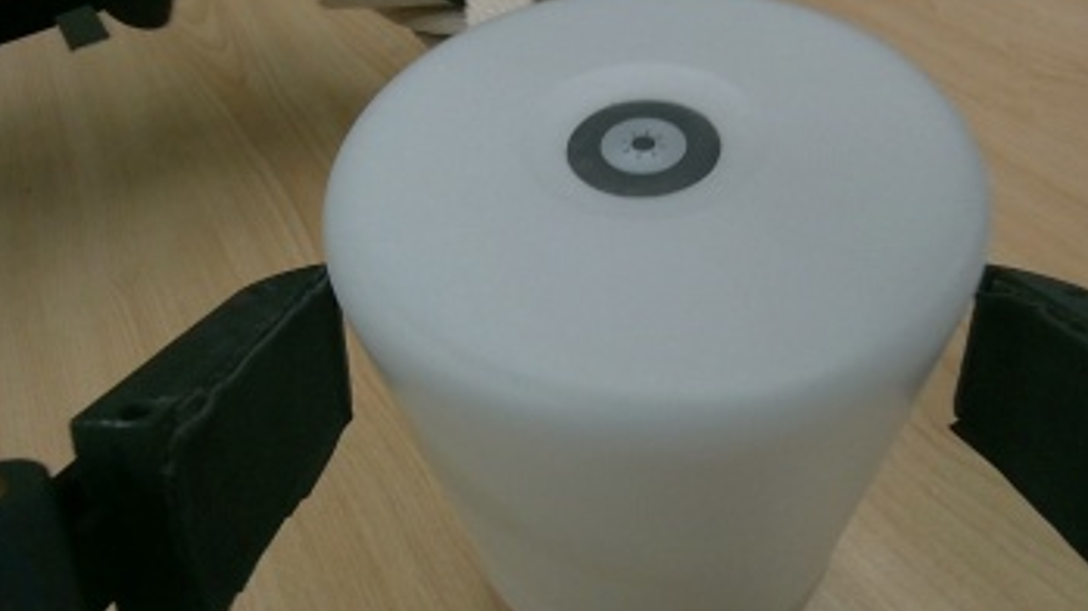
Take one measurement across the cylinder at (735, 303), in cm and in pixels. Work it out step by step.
Actual span ≈ 6.1 cm
Endpoints: (344, 303), (967, 303)
Apparent span = 967 - 344 = 623 px
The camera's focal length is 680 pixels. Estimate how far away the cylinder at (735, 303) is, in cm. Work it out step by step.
Depth = focal length * actual span / apparent span = 680 * 6.1 / 623 = 6.7 cm
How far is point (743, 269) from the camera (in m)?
0.063
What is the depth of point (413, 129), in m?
0.078
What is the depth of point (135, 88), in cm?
33.3
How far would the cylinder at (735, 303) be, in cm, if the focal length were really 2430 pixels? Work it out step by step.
Depth = focal length * actual span / apparent span = 2430 * 6.1 / 623 = 23.8 cm
